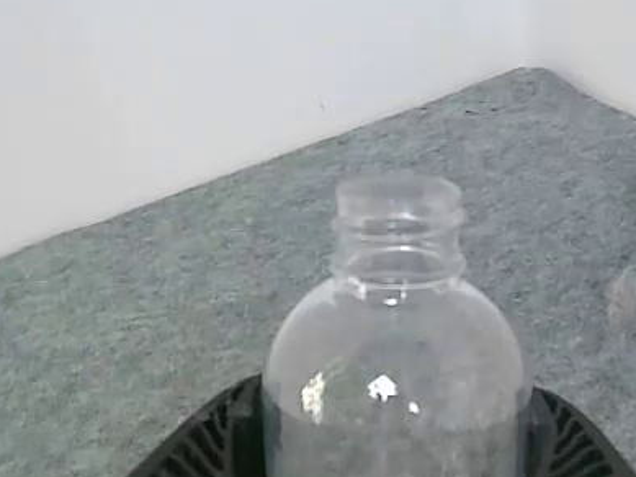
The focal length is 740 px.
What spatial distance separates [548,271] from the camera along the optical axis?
1.281 ft

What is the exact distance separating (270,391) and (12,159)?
0.390 metres

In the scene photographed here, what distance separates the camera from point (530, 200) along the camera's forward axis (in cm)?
45.0

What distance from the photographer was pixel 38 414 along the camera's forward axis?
0.366 metres

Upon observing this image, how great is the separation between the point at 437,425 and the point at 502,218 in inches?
13.65

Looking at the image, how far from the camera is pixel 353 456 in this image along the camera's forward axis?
111 millimetres

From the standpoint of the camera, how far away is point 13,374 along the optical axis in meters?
0.392

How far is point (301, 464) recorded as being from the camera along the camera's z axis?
11.5 centimetres

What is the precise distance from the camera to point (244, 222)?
478mm

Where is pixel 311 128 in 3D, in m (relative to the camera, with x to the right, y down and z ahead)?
(-0.005, -0.081, 0.547)

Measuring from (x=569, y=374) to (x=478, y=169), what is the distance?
196 mm

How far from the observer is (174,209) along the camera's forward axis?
0.504 metres

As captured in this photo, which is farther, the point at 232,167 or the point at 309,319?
the point at 232,167

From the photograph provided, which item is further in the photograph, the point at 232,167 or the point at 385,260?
the point at 232,167

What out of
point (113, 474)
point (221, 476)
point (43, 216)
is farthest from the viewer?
point (43, 216)

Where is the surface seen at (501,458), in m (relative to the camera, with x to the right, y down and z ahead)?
(0.029, 0.035, 0.113)

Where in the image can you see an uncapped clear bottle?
(391, 397)

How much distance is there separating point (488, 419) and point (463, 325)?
1.5cm
